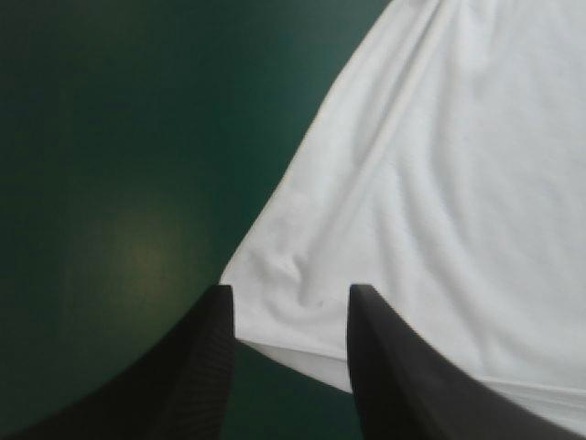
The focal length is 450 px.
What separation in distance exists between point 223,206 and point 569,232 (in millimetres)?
205

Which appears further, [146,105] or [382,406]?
[146,105]

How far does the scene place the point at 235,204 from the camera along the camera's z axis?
0.927ft

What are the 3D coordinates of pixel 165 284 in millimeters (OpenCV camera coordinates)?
(-78, 55, 285)

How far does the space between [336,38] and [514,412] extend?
24.6 cm

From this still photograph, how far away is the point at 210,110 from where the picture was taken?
0.282 metres

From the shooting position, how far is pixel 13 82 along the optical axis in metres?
0.287

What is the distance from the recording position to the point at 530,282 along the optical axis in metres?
0.266

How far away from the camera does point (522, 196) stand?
265 millimetres

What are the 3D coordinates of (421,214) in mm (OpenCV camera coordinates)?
(77, 10, 264)

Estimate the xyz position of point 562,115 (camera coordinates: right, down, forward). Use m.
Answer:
(0.158, -0.047, 0.264)

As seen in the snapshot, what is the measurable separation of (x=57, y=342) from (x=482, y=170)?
0.281m

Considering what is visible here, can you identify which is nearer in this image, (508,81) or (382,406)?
(382,406)

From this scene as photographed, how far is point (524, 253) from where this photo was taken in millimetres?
265

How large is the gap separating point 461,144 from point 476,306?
3.74 inches

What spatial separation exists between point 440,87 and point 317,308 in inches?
5.93

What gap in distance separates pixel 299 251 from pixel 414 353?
19.8 centimetres

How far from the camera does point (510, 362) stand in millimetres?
267

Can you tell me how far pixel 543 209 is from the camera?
264mm

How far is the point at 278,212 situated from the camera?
0.923ft
